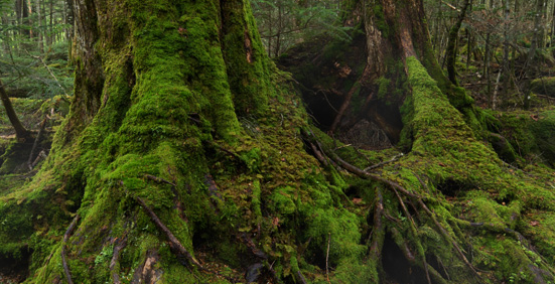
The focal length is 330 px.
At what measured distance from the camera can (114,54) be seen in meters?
3.90

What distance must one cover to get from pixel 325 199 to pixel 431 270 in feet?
4.61

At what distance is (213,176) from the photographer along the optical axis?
3.36 m

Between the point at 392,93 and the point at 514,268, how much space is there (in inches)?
164

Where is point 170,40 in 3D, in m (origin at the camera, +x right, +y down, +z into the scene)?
(-1.22, -1.15, 3.78)

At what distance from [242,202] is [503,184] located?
4252 millimetres

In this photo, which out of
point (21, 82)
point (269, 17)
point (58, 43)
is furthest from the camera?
point (58, 43)

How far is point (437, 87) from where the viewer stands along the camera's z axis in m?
6.54

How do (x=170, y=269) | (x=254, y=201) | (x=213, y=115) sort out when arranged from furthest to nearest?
(x=213, y=115) → (x=254, y=201) → (x=170, y=269)

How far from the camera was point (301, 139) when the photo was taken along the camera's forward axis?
4552 millimetres

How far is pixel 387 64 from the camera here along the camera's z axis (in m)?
7.37

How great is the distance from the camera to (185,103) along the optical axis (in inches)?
134

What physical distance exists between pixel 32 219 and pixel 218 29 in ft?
9.72

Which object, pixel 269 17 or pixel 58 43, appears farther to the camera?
pixel 58 43

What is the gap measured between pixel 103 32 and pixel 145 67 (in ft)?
3.22

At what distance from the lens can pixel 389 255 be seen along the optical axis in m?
4.07

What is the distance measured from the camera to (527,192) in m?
5.13

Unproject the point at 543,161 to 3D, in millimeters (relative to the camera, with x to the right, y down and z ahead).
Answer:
(5516, 410, 7059)

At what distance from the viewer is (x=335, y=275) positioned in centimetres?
323

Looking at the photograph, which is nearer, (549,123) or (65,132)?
(65,132)

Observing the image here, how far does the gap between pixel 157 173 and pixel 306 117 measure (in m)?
3.13

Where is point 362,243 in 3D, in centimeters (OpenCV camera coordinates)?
(98, 118, 389)

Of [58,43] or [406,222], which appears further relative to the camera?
[58,43]
